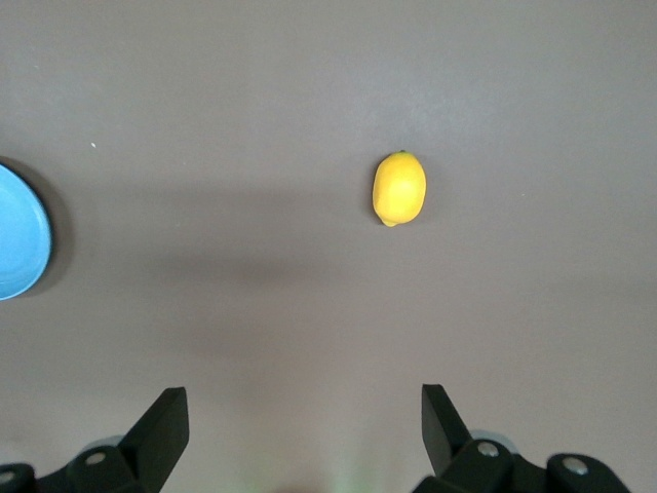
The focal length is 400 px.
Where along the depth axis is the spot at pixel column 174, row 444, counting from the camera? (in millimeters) approx. 136 millimeters
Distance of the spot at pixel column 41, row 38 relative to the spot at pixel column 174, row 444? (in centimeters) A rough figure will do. approx. 56 centimeters
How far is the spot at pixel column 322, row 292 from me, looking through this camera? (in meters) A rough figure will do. approx. 0.56 meters
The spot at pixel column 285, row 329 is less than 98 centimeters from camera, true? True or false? true
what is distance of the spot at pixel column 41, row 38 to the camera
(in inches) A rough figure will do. approx. 19 inches
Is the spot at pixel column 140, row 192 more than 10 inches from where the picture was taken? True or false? true
